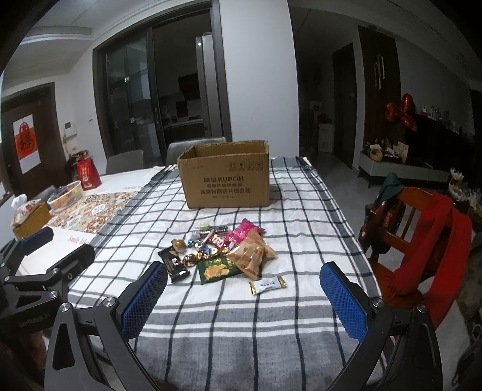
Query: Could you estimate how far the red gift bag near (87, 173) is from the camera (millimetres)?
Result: 775mm
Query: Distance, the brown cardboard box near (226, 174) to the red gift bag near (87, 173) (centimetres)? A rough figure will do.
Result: 92cm
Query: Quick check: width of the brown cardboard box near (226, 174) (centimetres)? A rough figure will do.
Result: 23cm
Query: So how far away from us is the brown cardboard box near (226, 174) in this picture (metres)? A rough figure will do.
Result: 0.45m
